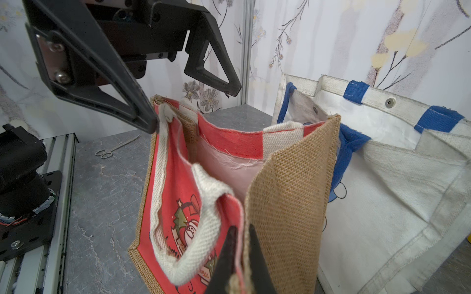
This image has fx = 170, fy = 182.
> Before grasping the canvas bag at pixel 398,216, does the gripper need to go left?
Nope
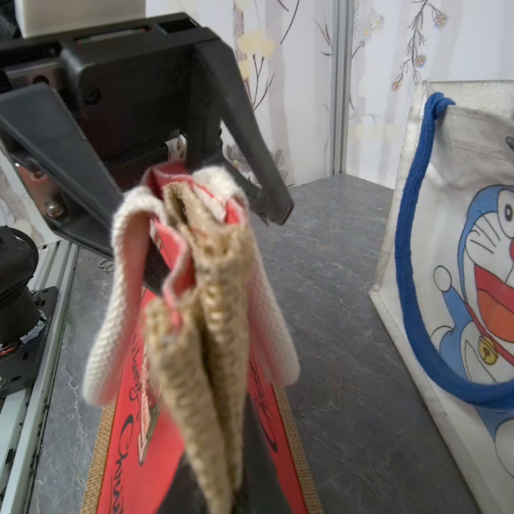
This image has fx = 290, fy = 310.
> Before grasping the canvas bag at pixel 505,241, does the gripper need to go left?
Nope
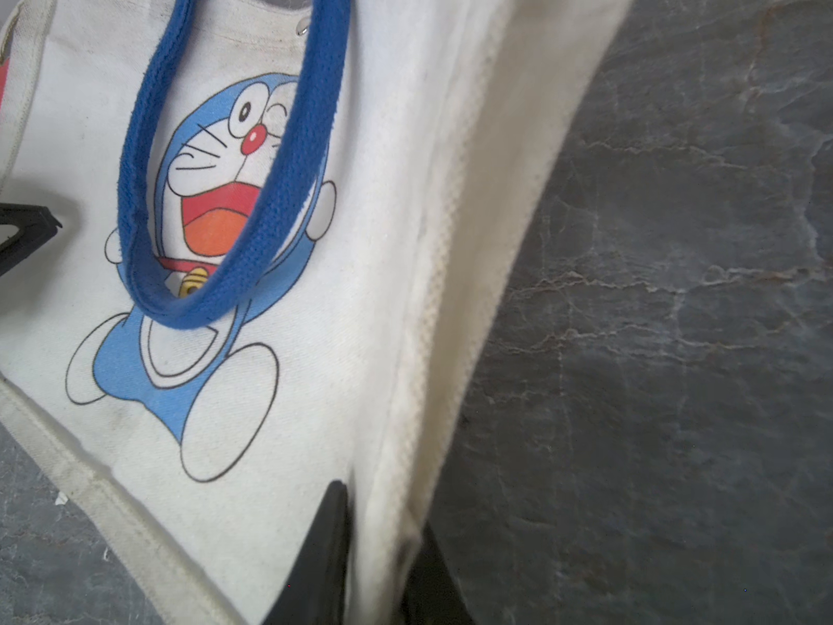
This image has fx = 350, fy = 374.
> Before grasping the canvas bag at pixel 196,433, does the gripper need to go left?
Yep
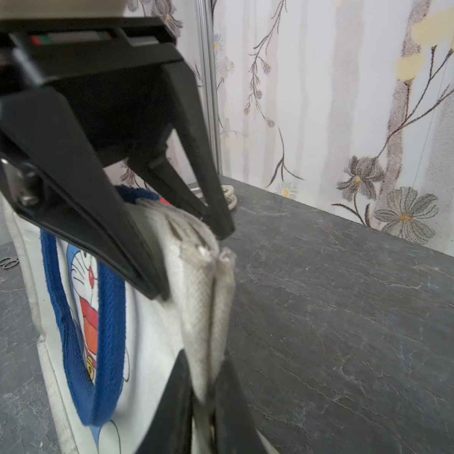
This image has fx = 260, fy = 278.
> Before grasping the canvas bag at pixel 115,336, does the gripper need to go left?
Yep
